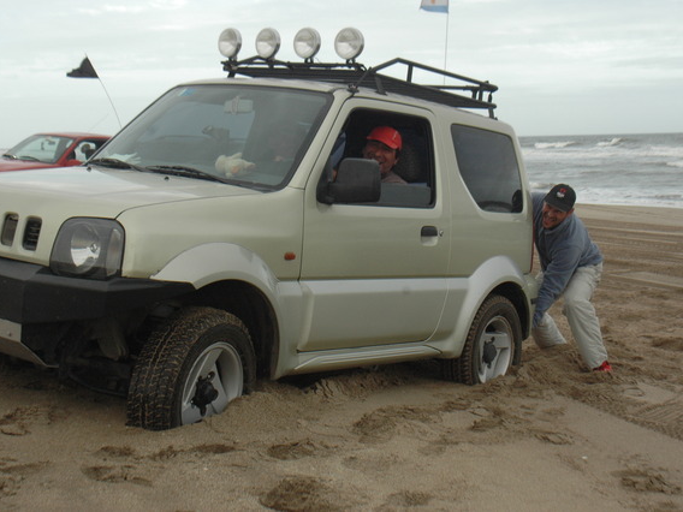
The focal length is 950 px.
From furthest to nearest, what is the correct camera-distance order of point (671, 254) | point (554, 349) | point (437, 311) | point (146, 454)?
point (671, 254) → point (554, 349) → point (437, 311) → point (146, 454)

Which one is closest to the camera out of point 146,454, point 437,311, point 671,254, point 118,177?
point 146,454

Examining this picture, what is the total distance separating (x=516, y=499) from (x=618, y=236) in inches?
544

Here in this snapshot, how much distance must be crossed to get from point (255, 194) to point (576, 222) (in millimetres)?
3460

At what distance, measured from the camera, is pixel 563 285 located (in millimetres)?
6967

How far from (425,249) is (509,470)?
1.51 metres

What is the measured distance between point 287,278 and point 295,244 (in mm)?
165

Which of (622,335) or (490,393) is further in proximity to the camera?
(622,335)

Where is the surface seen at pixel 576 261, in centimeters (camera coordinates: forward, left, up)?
(698, -173, -4)

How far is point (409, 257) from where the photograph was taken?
206 inches

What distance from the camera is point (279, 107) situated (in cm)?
500

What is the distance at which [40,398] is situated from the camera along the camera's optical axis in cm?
469

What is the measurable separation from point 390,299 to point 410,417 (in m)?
0.64

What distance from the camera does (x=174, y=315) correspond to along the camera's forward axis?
4181mm

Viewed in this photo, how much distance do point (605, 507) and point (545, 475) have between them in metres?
0.38

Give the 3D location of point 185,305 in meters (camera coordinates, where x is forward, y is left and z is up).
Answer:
(4.34, 0.71, -0.23)

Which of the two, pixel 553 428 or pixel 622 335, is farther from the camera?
pixel 622 335

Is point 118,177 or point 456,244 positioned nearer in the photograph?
point 118,177

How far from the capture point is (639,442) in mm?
4971

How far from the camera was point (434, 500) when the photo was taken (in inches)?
148

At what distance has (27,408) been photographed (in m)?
4.49

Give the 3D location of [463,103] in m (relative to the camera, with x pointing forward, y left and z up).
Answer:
(6.27, -0.81, 1.01)

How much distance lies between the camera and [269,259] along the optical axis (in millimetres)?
4428
